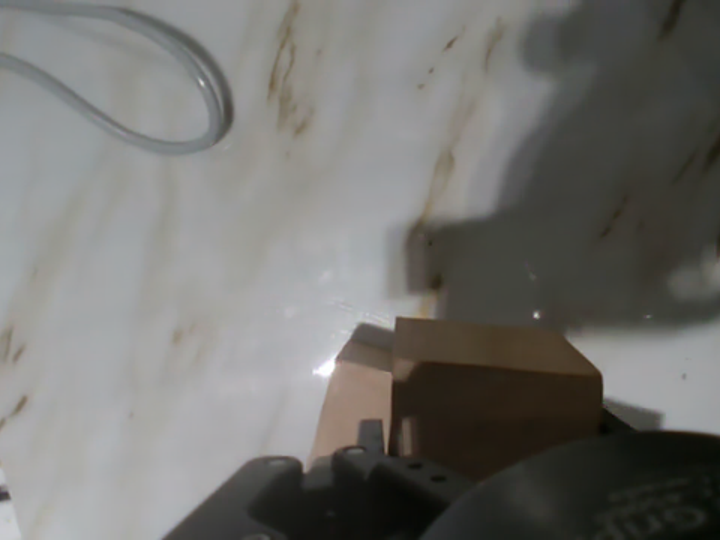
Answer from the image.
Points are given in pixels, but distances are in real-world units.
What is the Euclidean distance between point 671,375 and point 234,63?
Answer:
Roughly 30.4 centimeters.
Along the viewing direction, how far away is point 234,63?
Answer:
Roughly 39.4 centimeters.
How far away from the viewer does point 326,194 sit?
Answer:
Roughly 39.3 centimeters.
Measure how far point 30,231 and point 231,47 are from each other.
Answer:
Roughly 16.4 centimeters.
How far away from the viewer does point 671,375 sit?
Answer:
Roughly 37.9 centimeters.
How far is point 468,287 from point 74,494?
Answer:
Roughly 27.0 centimeters.
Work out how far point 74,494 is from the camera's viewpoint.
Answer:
Roughly 41.6 centimeters.
